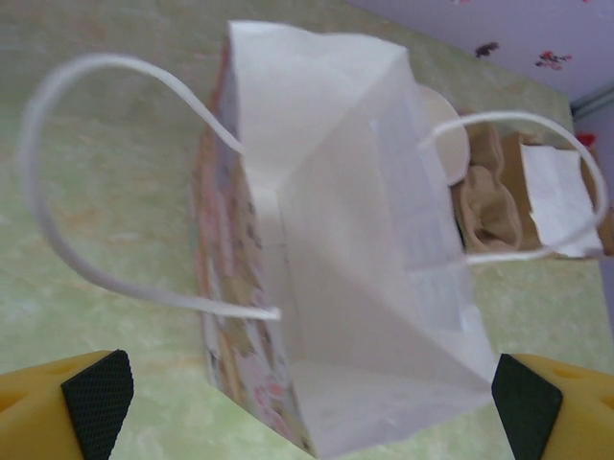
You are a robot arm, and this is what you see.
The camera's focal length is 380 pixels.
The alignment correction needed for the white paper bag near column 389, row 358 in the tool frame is 5.9 cm right and 15.4 cm down.
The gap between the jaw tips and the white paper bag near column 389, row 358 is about 21.4 cm.
